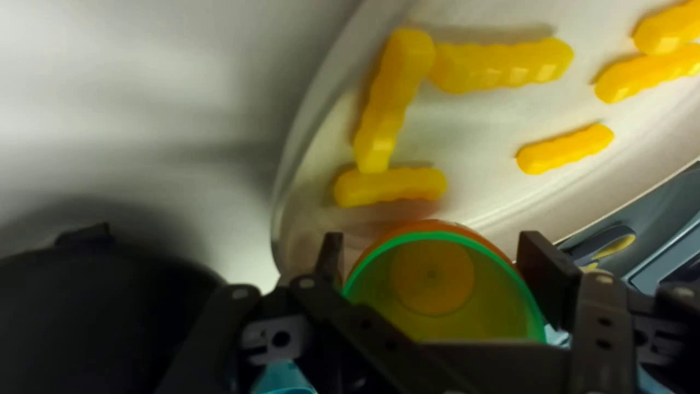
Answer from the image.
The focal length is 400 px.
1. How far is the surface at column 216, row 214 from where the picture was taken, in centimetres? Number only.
16.5
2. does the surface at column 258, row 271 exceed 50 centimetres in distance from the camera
No
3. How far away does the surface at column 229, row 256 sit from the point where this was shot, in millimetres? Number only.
189
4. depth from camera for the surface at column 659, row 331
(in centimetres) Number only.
11.1
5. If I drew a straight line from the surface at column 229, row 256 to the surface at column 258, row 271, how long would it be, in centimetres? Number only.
2.4
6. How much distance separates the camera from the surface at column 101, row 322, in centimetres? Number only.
12.8
